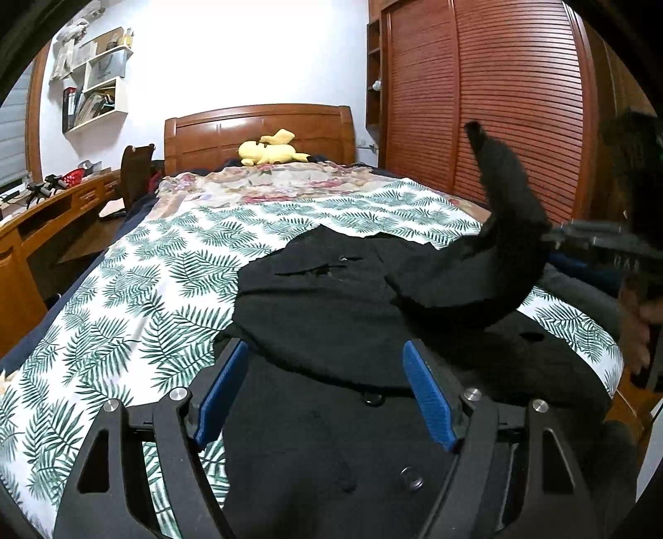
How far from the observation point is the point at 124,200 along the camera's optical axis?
851mm

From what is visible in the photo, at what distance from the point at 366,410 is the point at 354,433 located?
1.09 inches

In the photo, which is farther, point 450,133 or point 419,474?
point 450,133

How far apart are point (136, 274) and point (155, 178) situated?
1.095 meters

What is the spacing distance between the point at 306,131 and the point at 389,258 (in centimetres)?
148.1

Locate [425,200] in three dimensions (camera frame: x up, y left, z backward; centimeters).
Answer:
(27.7, -35.2, -81.1)

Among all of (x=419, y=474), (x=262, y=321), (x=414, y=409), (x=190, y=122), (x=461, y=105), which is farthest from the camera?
(x=190, y=122)

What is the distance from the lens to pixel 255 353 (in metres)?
0.280

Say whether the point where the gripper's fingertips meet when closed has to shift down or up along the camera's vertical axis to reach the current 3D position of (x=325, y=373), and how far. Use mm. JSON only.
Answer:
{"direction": "down", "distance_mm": 61}

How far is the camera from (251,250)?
0.543m

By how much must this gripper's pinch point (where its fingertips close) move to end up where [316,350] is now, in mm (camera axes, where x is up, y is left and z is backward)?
(-44, 8, -148)

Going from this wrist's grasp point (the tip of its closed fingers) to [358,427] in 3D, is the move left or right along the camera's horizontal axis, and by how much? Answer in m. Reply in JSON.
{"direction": "right", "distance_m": 0.030}

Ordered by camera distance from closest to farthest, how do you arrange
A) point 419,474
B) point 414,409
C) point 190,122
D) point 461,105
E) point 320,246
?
point 419,474, point 414,409, point 320,246, point 461,105, point 190,122

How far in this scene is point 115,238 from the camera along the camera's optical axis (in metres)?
0.681

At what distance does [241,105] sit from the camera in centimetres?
138.4

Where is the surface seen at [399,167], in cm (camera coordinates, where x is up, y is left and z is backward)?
(67.8, -45.0, -139.4)

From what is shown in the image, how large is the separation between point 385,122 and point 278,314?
1.560 metres

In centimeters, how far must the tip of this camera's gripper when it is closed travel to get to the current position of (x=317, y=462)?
11.6

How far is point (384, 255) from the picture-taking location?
0.480 metres

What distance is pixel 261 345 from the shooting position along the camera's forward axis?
0.914 ft

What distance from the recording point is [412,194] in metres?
0.865

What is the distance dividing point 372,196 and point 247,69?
137.8cm

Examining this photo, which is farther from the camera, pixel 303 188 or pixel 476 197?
pixel 303 188

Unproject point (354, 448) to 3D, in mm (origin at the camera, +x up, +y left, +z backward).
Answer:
(-140, -25, -179)

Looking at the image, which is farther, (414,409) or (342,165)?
(342,165)

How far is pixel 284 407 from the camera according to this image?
0.217 m

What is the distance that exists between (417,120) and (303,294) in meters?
1.278
